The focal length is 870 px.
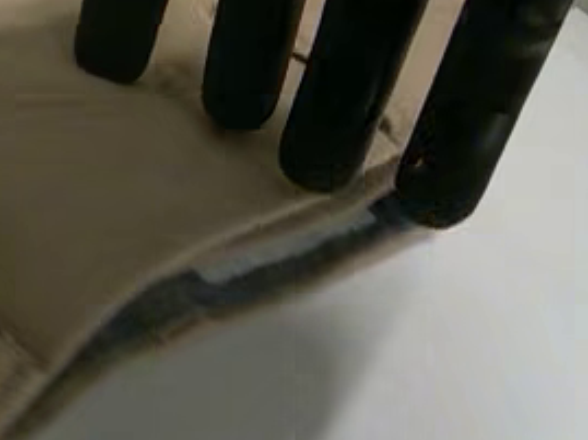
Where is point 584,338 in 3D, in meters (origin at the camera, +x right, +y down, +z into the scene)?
(0.077, 0.032, 0.245)

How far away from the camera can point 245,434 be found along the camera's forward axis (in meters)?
0.155

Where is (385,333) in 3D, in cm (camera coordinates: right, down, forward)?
(2.0, 2.6, 19.9)

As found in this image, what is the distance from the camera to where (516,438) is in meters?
0.197

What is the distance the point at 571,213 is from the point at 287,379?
0.174 meters

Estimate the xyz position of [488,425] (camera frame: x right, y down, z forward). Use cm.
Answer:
(4.2, 4.5, 19.5)

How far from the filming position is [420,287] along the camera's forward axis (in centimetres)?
22.0

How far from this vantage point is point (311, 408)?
6.66 inches

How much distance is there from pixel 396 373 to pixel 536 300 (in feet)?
0.234

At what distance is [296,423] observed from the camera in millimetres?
164

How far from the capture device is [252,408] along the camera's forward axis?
16.1cm

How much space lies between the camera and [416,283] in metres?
0.221

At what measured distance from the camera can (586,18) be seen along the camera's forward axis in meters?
0.668

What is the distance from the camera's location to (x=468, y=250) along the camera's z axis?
0.250m
